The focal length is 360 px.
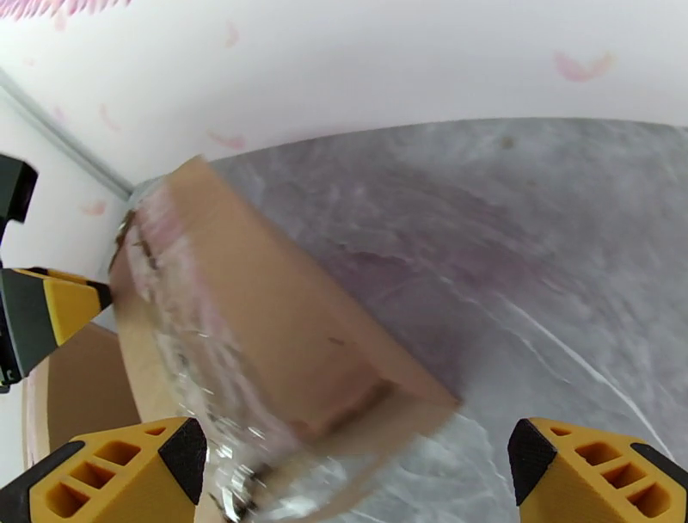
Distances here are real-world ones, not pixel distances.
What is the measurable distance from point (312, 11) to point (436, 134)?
193 millimetres

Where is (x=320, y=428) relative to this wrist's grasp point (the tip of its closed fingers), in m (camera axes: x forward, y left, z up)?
(0.031, 0.015, -0.011)

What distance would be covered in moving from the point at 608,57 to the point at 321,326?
352 millimetres

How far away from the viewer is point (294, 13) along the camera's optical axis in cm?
29.3

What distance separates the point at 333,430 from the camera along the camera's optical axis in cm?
12.1

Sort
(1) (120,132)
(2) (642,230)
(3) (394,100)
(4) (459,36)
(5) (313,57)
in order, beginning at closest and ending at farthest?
(2) (642,230), (4) (459,36), (5) (313,57), (3) (394,100), (1) (120,132)

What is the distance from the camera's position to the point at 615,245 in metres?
0.248

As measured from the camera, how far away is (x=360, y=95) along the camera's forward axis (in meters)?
0.384

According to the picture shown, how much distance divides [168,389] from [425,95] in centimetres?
36.2

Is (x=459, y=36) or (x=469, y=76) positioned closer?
(x=459, y=36)

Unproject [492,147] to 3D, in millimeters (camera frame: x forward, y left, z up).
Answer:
(344, -143, 120)

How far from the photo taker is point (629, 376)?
20.1cm

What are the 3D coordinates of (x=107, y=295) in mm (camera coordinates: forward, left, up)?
(225, 188, -25)

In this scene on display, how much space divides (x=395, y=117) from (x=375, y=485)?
0.383m

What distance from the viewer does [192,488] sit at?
79 mm

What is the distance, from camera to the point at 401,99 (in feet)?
1.230

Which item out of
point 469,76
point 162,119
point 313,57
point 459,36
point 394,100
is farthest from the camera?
point 162,119

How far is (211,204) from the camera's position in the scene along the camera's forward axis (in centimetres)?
20.9

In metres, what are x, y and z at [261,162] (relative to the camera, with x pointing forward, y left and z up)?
(0.497, 0.133, 0.144)

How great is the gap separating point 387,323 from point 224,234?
17.0 cm

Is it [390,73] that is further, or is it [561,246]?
[390,73]

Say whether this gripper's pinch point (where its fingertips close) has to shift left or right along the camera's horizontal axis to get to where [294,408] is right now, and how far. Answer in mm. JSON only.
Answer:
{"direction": "left", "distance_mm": 25}

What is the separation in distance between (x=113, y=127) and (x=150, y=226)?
481mm

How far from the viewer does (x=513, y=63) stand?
28.8cm

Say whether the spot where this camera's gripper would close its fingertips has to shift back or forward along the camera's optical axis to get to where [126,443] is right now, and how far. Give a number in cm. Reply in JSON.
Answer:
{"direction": "back", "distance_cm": 2.3}

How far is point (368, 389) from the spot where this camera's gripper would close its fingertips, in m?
0.033

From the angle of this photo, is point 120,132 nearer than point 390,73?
No
